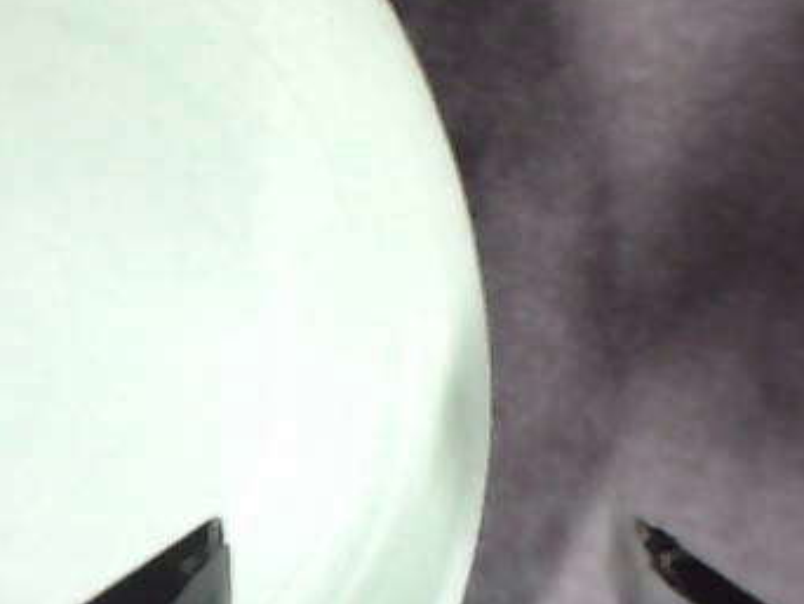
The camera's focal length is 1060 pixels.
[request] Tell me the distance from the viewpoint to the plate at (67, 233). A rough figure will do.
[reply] 19 cm or so.
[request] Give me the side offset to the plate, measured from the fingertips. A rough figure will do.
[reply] It comes to 6 cm to the left.
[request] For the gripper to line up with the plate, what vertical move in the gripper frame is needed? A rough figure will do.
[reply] You need 2 cm up.
